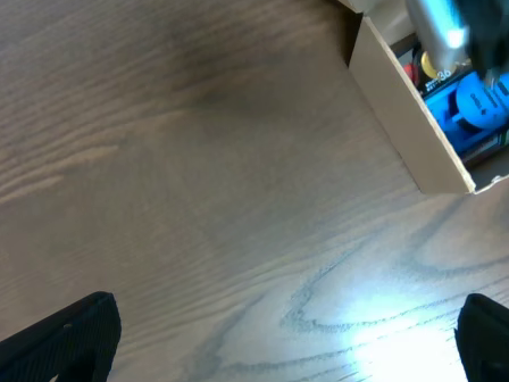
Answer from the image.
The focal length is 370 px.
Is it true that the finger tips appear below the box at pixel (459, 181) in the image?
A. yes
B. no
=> A.
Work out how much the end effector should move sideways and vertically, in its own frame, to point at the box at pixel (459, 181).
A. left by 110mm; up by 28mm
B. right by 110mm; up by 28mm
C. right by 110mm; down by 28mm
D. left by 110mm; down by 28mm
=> C.
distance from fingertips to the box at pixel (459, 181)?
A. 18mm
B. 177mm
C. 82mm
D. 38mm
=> B.
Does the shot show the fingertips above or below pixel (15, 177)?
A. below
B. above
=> A.
